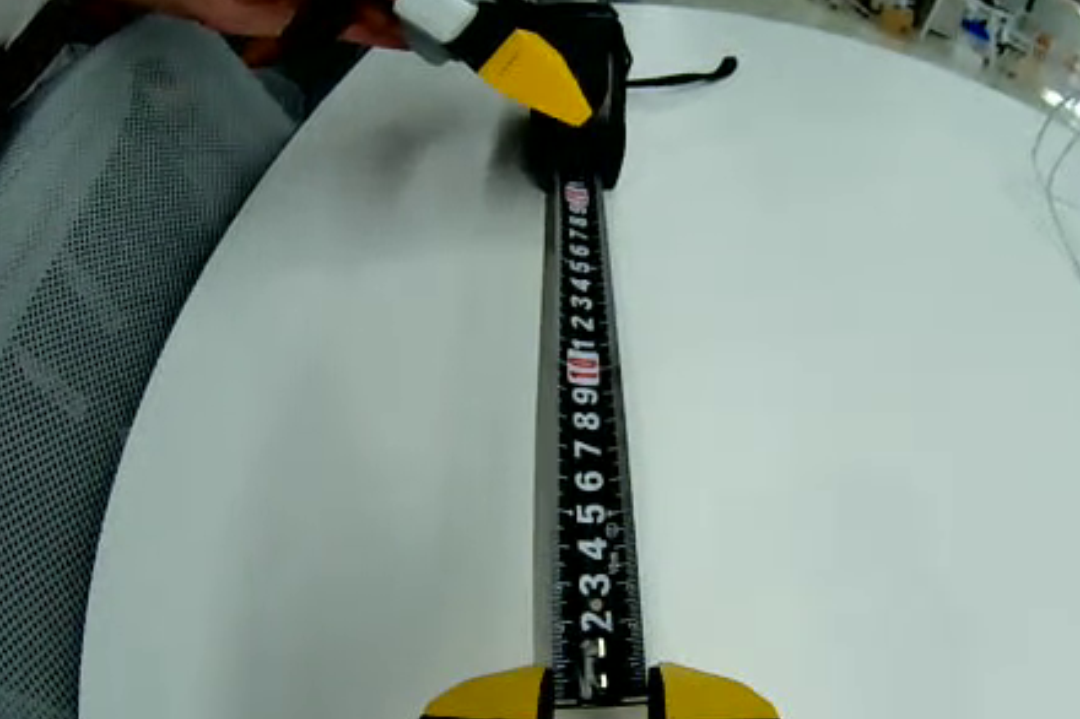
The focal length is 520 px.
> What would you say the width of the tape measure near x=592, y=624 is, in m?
0.023
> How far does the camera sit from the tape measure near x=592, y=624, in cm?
11.9
